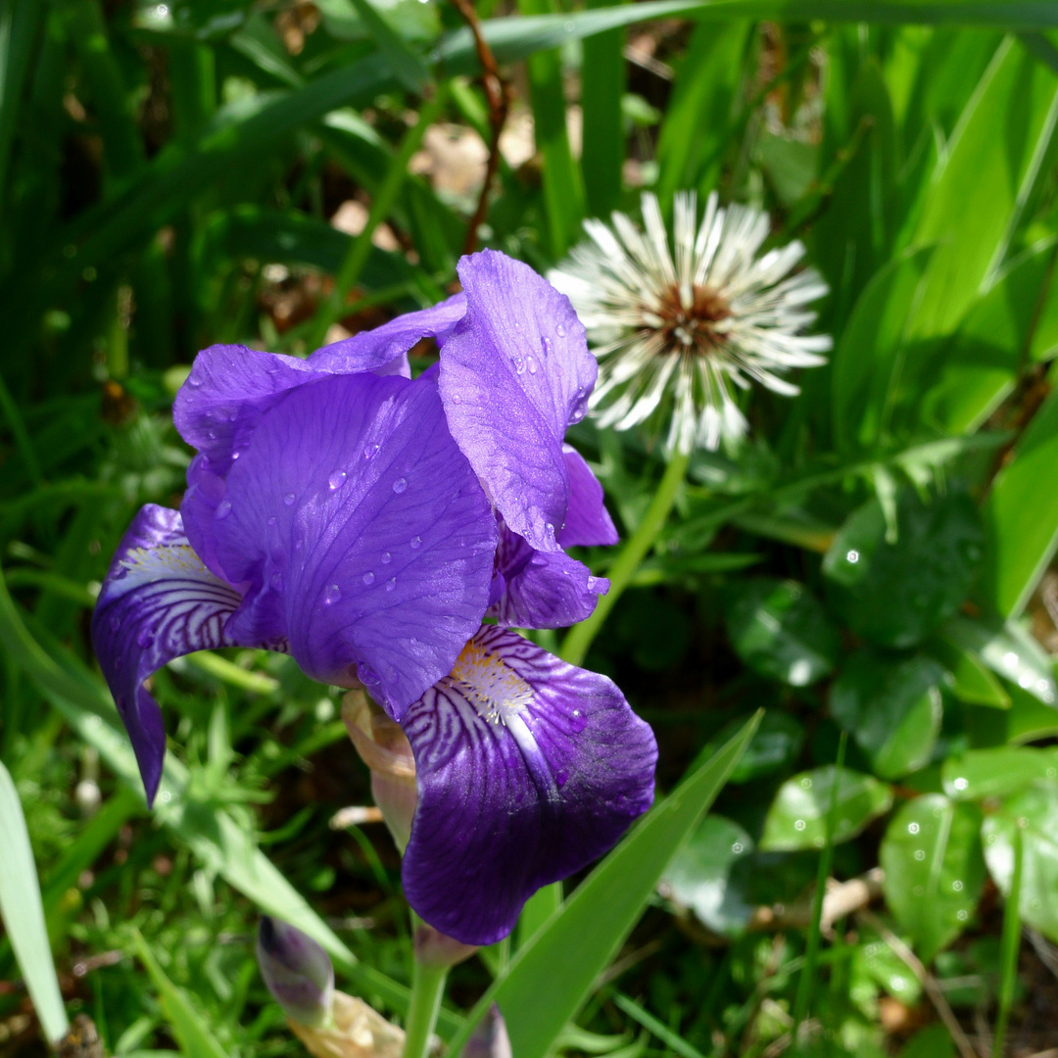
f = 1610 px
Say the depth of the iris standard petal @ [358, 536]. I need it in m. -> Approximately 0.217 m.
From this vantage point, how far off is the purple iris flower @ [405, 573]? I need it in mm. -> I'd estimate 216 mm.
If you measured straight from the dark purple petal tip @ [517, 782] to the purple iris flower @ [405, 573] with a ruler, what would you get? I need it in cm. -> ~3.2 cm
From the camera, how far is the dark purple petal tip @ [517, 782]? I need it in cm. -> The camera is 22.0 cm from the dark purple petal tip @ [517, 782].
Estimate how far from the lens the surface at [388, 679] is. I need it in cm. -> Around 21.7 cm.
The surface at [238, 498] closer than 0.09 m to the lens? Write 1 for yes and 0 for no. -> 0
